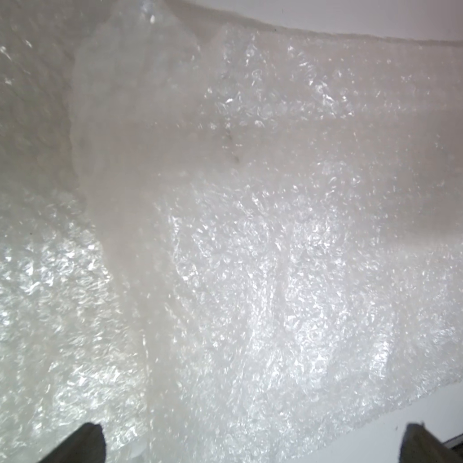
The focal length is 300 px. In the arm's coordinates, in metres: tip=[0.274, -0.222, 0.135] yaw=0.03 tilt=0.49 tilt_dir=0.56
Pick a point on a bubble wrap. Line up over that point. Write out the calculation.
Bubble wrap: pixel (300, 171)
Going straight down, the gripper lands at: (178, 309)
Gap right in the picture ≈ 0.090 m
Gap up in the picture ≈ 0.084 m
Picture right, in the arm's axes = (cos(yaw), sin(yaw)) = (cos(0.03), sin(0.03)) = (1.000, 0.030)
Picture up, in the arm's axes = (-sin(yaw), cos(yaw)) = (-0.030, 1.000)
Move = gap right × picture right + gap up × picture up = 0.090 × (1.000, 0.030) + 0.084 × (-0.030, 1.000) = (0.087, 0.087) m
Goal = tip + move = (0.274, -0.222) + (0.087, 0.087) = (0.361, -0.135) m
Length of the move = √(0.087² + 0.087²) = 0.123 m
Lined up to begin with (within 0.02 m)? 0.123 ≥ 0.02, so no
